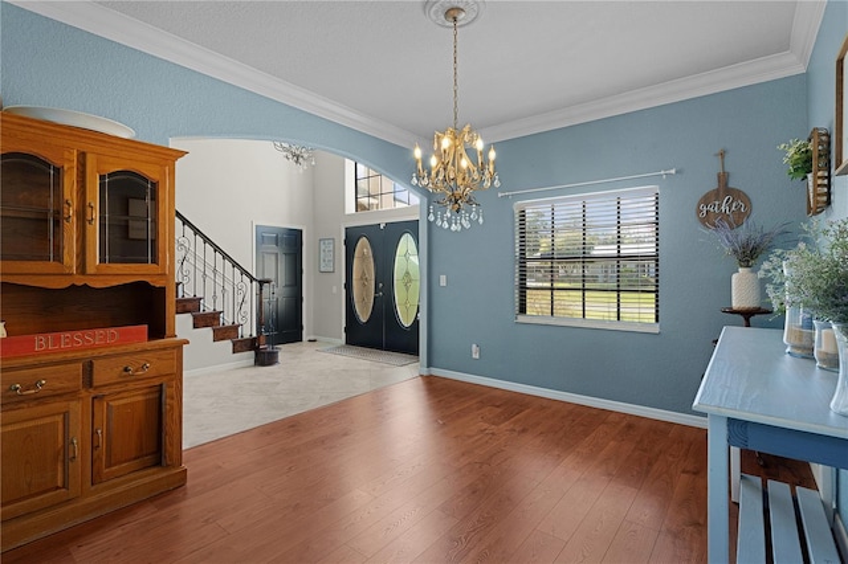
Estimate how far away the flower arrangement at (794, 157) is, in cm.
248.0
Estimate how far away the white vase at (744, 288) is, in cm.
296.1
